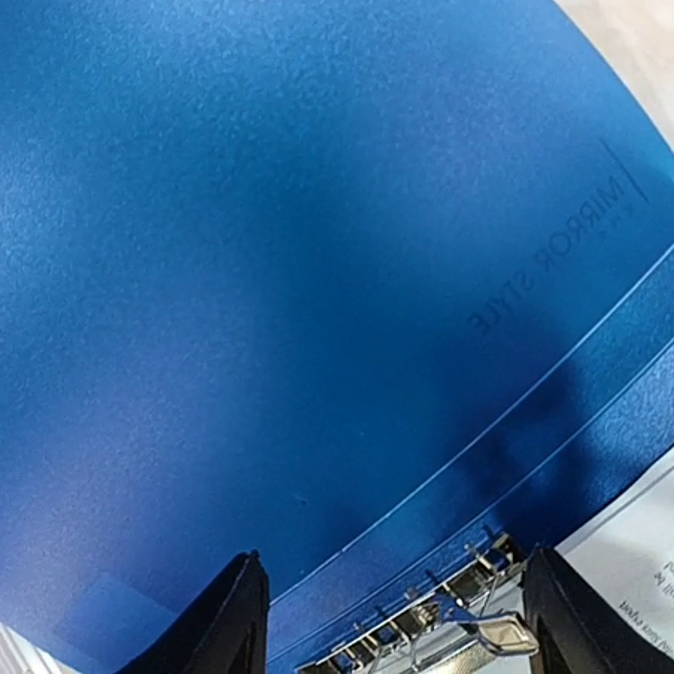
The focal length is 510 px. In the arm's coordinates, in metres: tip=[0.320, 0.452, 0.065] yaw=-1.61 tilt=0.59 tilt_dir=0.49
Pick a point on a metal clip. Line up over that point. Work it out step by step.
Metal clip: pixel (424, 634)
Spot straight below the gripper: (447, 508)
Gap right in the image ~ -0.007 m
Gap up in the image ~ -0.043 m
Image right, in the arm's axes = (cos(yaw), sin(yaw)) = (cos(-1.61), sin(-1.61)) = (-0.039, -0.999)
Image up, in the arm's axes = (-sin(yaw), cos(yaw)) = (0.999, -0.039)
Move = gap right * image right + gap up * image up = -0.007 * (-0.039, -0.999) + (-0.043) * (0.999, -0.039) = (-0.043, 0.009) m
New position = tip + move = (0.320, 0.452) + (-0.043, 0.009) = (0.277, 0.461) m
Distance to move = sqrt((-0.043)**2 + 0.009**2) = 0.044 m
Lined up to begin with (within 0.02 m)? 0.044 >= 0.02, so no
